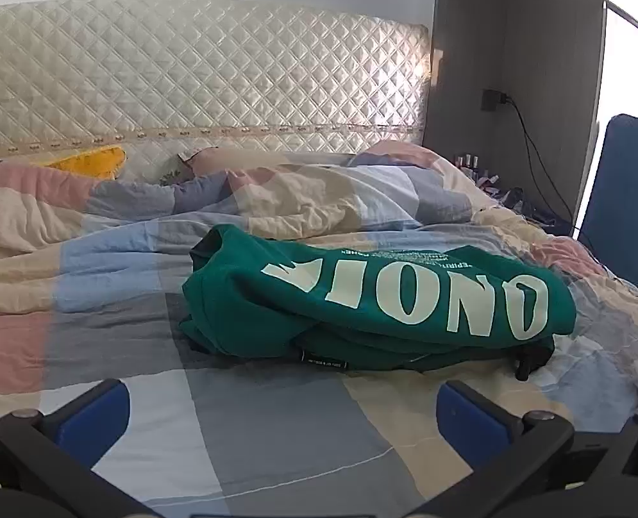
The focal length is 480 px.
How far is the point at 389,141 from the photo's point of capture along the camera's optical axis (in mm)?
1520

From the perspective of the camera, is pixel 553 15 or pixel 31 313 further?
pixel 553 15

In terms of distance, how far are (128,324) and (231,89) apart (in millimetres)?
968

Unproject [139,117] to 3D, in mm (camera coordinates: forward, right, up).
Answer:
(1328, -527, 425)

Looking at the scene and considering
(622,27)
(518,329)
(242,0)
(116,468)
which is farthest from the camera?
(622,27)

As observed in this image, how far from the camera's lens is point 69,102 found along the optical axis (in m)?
1.21

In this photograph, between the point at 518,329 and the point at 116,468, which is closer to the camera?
the point at 116,468

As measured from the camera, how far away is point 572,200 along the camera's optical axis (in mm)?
1746

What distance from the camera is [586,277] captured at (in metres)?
0.95

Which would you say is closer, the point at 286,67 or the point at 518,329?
the point at 518,329

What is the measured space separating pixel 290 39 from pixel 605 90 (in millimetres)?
1256

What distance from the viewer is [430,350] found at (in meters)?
0.62

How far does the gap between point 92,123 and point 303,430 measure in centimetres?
114.8

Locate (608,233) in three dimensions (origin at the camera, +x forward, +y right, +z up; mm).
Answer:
(1613, 1109, 108)

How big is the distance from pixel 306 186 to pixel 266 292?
59.5cm

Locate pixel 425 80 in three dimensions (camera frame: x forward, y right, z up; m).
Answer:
(1.785, 0.423, 0.701)

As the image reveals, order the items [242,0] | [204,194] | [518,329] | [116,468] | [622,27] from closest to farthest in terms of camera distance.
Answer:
1. [116,468]
2. [518,329]
3. [204,194]
4. [242,0]
5. [622,27]

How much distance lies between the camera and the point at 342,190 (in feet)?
3.68

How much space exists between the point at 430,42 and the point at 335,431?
1678 mm

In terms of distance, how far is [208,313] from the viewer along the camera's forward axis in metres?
0.57

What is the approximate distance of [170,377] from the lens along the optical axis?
0.58 metres

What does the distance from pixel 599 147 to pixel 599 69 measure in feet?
1.04

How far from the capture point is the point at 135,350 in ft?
2.08
